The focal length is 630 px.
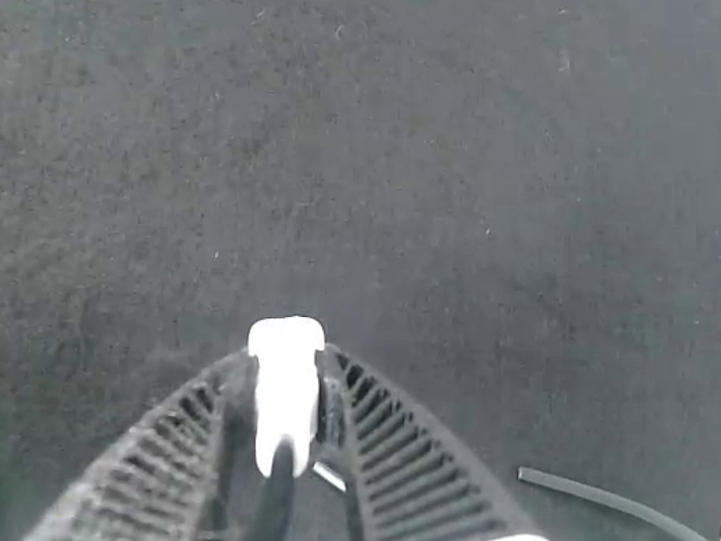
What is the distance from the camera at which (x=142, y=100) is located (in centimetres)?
23.6

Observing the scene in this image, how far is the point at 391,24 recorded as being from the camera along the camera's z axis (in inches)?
10.30

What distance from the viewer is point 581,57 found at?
27.4cm

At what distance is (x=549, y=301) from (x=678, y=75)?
0.12 metres

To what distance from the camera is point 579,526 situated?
22.8 cm

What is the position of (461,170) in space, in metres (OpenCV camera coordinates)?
(0.040, -0.040, 0.253)

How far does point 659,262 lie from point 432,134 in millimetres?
104

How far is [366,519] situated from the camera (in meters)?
0.09

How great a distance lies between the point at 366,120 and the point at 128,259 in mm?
105

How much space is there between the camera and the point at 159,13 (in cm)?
24.5

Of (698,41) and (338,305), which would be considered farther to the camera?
(698,41)

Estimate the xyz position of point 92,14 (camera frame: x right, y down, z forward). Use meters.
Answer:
(-0.102, -0.098, 0.240)

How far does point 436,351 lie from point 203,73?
0.14m

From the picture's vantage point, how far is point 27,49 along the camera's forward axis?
0.23m

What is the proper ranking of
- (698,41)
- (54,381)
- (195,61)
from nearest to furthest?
(54,381), (195,61), (698,41)

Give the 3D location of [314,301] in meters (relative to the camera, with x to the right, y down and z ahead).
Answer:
(-0.017, 0.011, 0.230)

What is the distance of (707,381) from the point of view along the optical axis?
0.25m

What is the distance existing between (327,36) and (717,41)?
0.571ft

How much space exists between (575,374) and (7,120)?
0.751ft

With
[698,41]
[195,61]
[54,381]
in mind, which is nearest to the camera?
[54,381]

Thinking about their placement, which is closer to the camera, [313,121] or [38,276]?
[38,276]

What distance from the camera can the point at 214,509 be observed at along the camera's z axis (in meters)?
0.09

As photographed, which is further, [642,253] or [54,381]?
[642,253]
